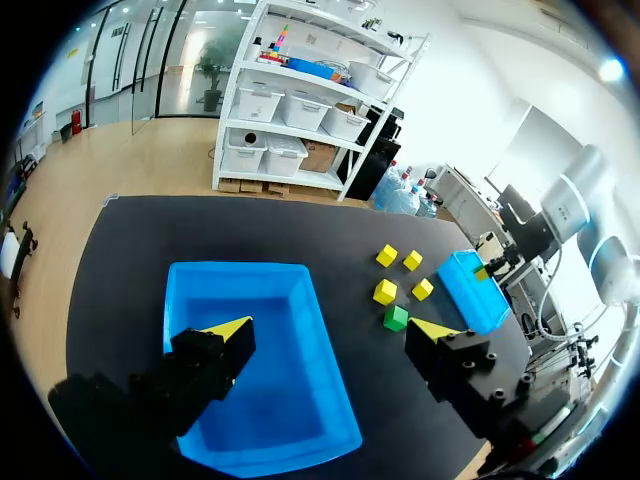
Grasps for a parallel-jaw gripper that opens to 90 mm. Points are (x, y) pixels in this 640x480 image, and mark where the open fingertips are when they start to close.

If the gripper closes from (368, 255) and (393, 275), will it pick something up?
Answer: No

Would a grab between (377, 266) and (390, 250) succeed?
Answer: Yes

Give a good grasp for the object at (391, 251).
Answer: [[374, 251], [393, 265]]

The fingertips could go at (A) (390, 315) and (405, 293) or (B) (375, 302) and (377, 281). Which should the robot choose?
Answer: B

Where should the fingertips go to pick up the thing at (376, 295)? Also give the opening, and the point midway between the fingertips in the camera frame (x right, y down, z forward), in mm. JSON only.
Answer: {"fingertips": [[366, 292], [396, 298]], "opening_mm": 67, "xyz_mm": [95, 93, 366]}

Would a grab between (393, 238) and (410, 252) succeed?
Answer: No

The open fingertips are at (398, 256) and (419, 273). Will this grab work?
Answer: Yes

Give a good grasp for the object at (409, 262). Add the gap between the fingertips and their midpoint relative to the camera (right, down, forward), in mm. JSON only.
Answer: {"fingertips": [[402, 255], [418, 269]], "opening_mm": 52, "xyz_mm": [189, 43, 469]}

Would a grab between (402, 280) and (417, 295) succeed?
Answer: No

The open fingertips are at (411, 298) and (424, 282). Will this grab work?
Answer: Yes

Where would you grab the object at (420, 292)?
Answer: [[411, 283], [427, 299]]

